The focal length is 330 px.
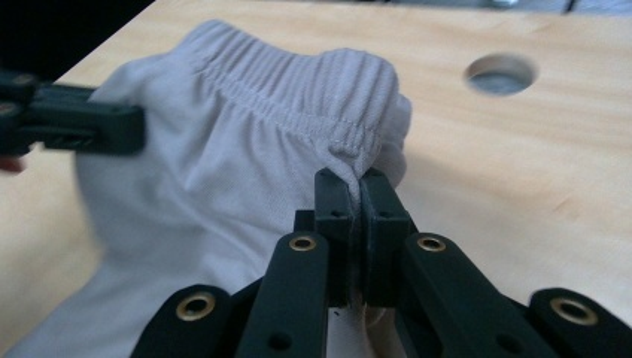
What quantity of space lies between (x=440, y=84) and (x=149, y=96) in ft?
0.719

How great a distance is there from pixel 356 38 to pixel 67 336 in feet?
1.127

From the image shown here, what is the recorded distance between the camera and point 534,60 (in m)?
0.253

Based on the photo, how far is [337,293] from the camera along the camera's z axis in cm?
7.9

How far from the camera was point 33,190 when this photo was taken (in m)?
0.331

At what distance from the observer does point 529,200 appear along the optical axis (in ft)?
0.633

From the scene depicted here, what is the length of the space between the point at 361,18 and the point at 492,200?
0.805ft

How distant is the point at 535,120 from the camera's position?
0.223 metres

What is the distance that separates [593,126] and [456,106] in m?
0.085

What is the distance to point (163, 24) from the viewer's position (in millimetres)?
478

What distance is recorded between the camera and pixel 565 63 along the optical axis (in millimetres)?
243

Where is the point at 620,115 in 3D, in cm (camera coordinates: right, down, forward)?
(19.7, -4.1, 20.8)

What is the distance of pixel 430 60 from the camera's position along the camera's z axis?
283 millimetres

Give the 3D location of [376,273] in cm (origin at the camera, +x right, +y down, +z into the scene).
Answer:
(1.5, 2.3, 7.9)

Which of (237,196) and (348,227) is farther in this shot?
(237,196)

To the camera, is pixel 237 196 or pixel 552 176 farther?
pixel 552 176

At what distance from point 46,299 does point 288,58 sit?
26.6 cm

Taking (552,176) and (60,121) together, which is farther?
(552,176)

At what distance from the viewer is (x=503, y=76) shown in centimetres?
25.2

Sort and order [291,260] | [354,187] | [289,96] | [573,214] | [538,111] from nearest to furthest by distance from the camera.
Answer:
[291,260] → [354,187] → [289,96] → [573,214] → [538,111]

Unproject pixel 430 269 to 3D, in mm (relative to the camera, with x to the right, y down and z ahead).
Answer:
(22, 18, 63)

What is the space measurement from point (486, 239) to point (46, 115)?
225 mm

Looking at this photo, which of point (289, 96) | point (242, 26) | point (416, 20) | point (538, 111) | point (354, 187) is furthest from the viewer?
point (242, 26)
